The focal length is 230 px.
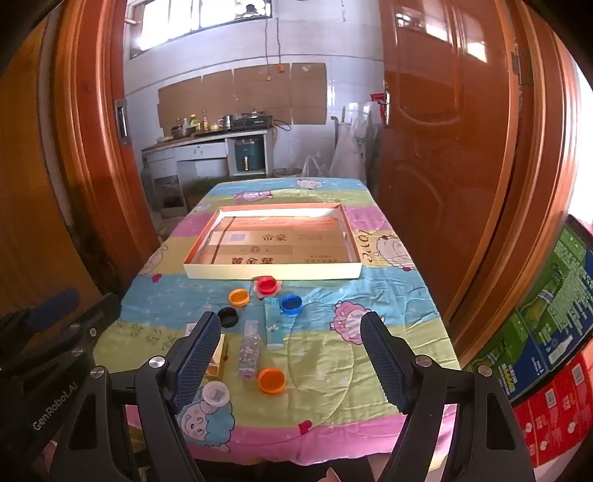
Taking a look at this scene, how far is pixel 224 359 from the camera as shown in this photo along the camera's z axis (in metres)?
0.258

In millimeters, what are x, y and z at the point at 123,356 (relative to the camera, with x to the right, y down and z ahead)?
(-245, 149, 240)

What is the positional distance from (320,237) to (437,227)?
1.590 ft

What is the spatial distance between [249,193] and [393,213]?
0.722 meters

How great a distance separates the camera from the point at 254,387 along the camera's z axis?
0.744ft

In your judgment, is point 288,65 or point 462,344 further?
point 288,65

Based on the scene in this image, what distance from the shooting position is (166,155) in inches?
67.12

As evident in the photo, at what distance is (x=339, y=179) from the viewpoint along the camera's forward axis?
0.793m

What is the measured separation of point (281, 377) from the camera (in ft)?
0.752

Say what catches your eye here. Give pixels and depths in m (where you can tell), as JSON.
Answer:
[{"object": "clear tube", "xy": [249, 350]}, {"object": "teal tube", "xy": [272, 323], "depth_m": 0.292}, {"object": "orange cap", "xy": [271, 380], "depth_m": 0.229}]

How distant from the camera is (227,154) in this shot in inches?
67.98

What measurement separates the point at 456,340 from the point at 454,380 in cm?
73.2

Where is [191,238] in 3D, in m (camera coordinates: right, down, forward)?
(-0.231, -0.035, 0.488)

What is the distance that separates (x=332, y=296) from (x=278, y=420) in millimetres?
195

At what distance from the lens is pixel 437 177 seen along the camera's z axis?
2.039ft

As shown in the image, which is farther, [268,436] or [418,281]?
[418,281]

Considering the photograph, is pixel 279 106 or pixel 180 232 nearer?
pixel 180 232

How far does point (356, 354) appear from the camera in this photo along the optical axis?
0.843ft
